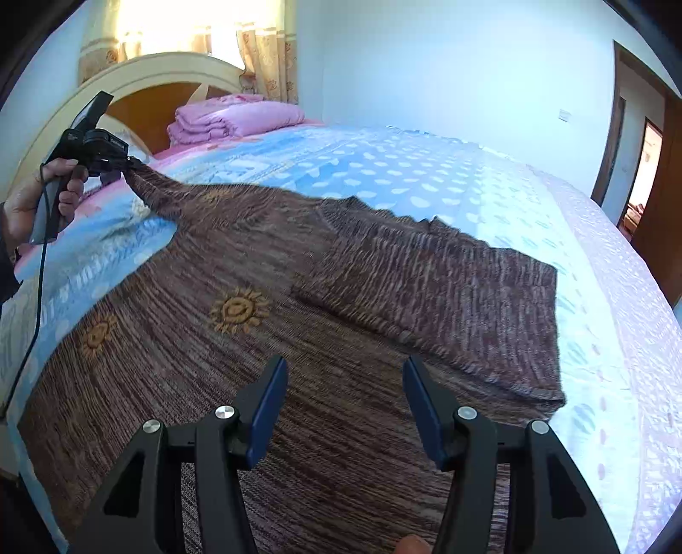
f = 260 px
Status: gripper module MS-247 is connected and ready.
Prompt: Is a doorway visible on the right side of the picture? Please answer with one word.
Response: Yes

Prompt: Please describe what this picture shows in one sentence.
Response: A brown sweater is spread out and partly folded on a bed, with a hand-held black gripper grasping it at the left and two dark gripper jaws in the foreground.

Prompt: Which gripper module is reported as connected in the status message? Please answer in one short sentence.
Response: The connected gripper module is MS-247.

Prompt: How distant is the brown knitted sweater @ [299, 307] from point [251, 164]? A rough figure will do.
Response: 463 mm.

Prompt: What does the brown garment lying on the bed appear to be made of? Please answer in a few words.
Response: Knitted yarn

